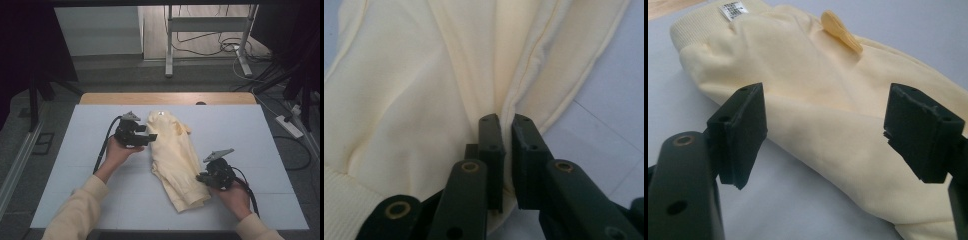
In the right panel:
Question: Do you think pixel 962,68 or the cloth located at 824,90 is closer to the camera?
Answer: the cloth located at 824,90

Question: In three-dimensional space, how far apart are pixel 964,163 and the cloth located at 824,90 (inches)?
Answer: roughly 5.0 inches

Question: What's the camera depth reading for pixel 739,116 (inches)?
Answer: roughly 3.2 inches

Question: Tell me the distance between the camera and pixel 735,80. Measure in inches.
Answer: roughly 6.6 inches

